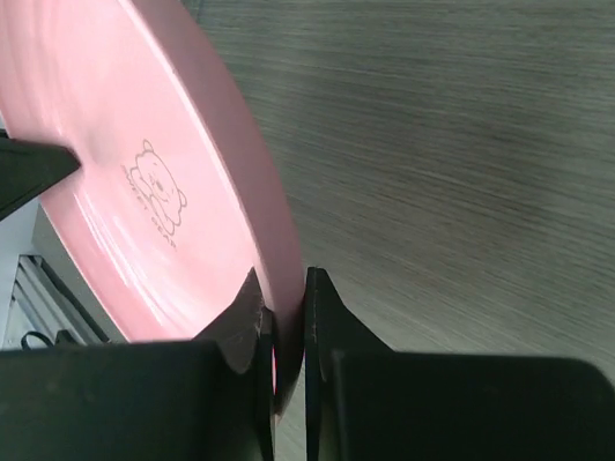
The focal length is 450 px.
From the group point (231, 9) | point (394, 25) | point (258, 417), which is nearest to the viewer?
point (258, 417)

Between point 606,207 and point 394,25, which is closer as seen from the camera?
point 606,207

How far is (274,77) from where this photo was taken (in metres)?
0.346

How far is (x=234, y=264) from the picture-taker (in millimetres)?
159

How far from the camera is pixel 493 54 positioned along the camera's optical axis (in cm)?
23.6

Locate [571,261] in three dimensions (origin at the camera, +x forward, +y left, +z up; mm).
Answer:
(210, -122, -14)

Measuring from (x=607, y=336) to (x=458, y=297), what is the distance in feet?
0.226

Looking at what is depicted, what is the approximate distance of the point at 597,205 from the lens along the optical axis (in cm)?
20.4

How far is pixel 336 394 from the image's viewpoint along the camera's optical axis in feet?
0.140

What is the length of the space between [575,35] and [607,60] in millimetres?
20

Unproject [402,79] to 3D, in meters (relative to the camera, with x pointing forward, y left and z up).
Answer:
(0.272, -0.058, 0.091)

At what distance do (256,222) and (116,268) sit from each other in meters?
0.169

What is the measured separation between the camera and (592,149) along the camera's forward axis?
0.674ft

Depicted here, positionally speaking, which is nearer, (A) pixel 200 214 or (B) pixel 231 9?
(A) pixel 200 214

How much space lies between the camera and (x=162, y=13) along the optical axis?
0.093 meters

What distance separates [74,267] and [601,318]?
0.572 m

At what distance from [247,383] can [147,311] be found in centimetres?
18.2

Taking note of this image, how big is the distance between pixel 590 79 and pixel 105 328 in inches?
19.96

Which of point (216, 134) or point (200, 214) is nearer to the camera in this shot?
point (216, 134)

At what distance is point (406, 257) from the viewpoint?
0.266 meters

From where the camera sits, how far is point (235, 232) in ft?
0.485

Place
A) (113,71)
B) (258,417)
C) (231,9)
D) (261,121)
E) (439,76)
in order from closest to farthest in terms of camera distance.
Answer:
(258,417)
(113,71)
(439,76)
(261,121)
(231,9)

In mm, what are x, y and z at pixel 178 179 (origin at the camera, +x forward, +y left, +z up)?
(163, 47, 18)
